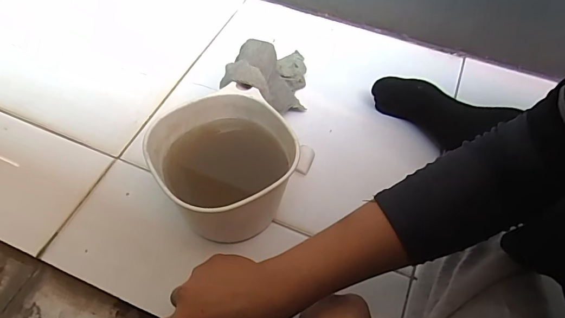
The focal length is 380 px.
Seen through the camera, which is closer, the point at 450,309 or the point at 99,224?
the point at 450,309

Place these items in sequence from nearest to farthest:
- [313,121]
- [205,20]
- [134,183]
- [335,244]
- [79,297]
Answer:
1. [335,244]
2. [79,297]
3. [134,183]
4. [313,121]
5. [205,20]

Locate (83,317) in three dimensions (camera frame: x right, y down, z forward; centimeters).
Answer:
(-21.6, 17.2, 41.8)

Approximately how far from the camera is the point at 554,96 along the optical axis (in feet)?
0.919

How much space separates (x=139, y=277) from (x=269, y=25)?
1.694 feet

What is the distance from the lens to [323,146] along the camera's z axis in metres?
0.531

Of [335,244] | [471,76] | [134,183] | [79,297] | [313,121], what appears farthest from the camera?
[471,76]

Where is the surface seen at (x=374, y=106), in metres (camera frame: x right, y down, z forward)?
(0.136, -0.078, 0.566)

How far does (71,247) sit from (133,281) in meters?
0.088

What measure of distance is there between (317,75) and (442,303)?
52.7 centimetres

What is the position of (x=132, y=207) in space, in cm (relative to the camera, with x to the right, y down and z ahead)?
(-18.7, 6.0, 47.8)

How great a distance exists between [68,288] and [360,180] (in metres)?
0.374

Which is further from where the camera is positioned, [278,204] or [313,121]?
[313,121]

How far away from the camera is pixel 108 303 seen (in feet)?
1.387

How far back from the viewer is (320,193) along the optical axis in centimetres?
50.1

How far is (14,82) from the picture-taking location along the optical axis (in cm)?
57.3

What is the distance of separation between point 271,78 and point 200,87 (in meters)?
0.145

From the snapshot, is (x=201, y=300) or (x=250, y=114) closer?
(x=201, y=300)

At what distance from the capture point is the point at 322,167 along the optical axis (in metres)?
0.514

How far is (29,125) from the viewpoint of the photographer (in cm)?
54.1

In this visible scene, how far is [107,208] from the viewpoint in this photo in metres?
0.475

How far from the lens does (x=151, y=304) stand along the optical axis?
41.3 centimetres

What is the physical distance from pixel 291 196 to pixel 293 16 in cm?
37.7
